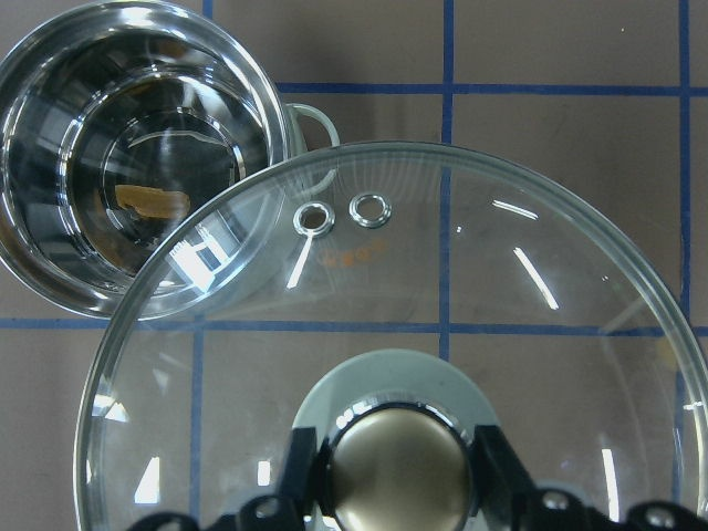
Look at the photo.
| sensor-to-point (469,122) distance | 0.504 m |
| spatial distance point (370,379) to point (562,326) | 0.356 m |
| point (587,133)/point (18,74) farther from lens | point (587,133) |
| point (587,133) ↔ point (364,21) distance | 0.246 m |
| point (18,74) ↔ point (560,31) distance | 0.480 m |
| range to point (364,21) | 0.504 m |
| point (370,379) vs point (562,326) farther | point (562,326) |
